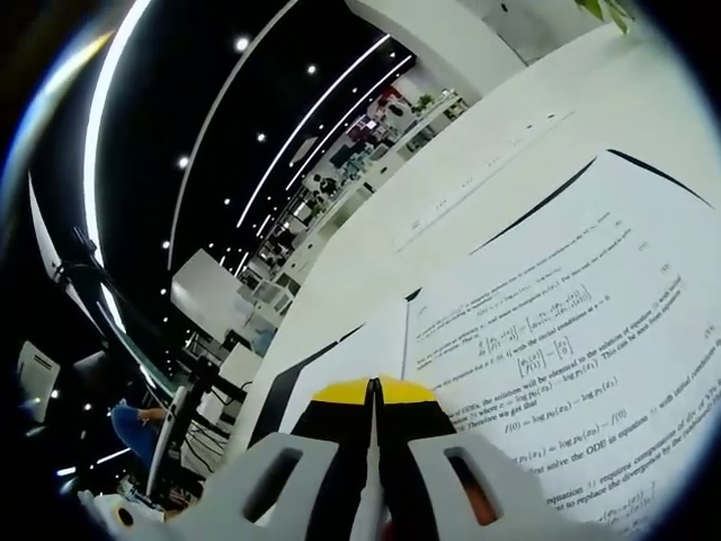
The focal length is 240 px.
* **dist the printed text near column 552, row 338 to the surface at column 303, row 170:** 6.10 m
* **depth of the printed text near column 552, row 338:** 0.07 m
* **camera range to the surface at column 184, row 296:** 3.50 m
